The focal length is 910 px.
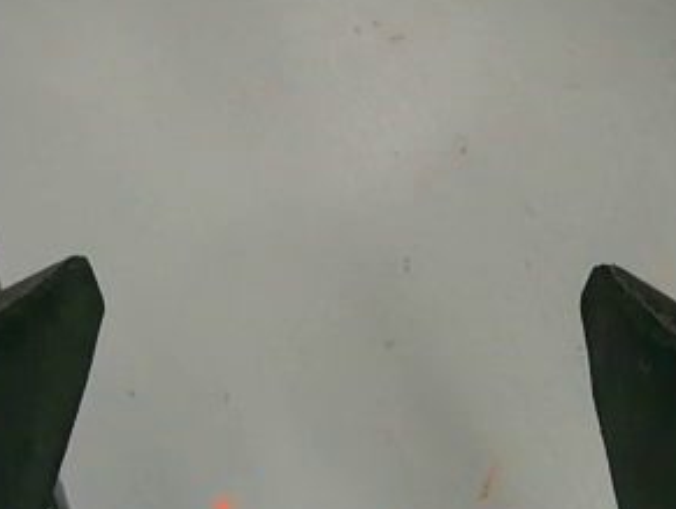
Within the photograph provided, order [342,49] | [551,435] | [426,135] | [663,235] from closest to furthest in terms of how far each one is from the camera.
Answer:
[551,435]
[663,235]
[426,135]
[342,49]

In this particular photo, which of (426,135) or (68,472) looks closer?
(68,472)

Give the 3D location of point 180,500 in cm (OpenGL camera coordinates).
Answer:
(-5.8, -9.0, -34.6)

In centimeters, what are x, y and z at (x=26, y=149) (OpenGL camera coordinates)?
(-14.3, 4.9, -42.3)

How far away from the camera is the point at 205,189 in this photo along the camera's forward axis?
15.63 inches

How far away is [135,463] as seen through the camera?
0.354 meters

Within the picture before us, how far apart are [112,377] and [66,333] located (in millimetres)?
239

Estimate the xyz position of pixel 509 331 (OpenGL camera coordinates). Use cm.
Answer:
(6.6, -2.9, -34.8)

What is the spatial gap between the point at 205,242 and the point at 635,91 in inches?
7.61

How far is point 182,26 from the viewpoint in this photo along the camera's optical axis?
1.431 ft

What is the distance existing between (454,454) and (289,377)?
0.228ft

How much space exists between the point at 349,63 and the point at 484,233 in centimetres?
10.5

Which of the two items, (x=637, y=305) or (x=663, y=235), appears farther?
(x=663, y=235)

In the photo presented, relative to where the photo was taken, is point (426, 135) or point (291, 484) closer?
point (291, 484)

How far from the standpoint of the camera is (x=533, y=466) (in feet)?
1.074

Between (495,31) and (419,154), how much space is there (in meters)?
0.071

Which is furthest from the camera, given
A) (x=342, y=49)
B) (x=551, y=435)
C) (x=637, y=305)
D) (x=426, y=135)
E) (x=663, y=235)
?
(x=342, y=49)

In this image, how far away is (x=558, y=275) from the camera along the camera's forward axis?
1.158 feet

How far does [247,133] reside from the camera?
1.328 feet

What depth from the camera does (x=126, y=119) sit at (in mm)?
420

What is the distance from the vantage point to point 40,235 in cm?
40.3

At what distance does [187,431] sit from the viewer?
0.356m

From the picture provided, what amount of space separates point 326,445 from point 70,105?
0.204 metres
